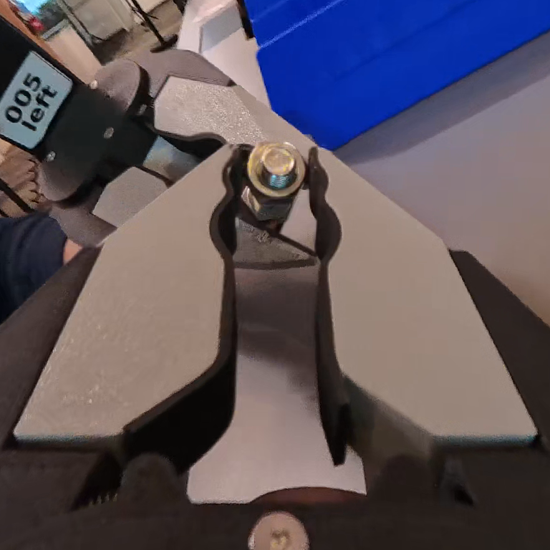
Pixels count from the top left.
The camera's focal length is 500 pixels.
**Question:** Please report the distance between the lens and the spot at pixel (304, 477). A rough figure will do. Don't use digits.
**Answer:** Twenty-two centimetres.

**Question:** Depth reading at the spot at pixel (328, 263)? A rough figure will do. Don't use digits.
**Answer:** Ten centimetres.

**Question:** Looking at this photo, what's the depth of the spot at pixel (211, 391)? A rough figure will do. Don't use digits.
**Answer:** Seven centimetres.

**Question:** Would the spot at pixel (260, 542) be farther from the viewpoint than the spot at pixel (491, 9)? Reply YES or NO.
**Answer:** NO.

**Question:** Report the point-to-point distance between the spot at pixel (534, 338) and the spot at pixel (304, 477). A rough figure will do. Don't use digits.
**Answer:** Sixteen centimetres.

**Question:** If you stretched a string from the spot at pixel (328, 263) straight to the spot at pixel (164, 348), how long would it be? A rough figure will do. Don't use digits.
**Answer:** Four centimetres.

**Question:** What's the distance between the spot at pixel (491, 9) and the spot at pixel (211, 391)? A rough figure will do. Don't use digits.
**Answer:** Thirty-five centimetres.

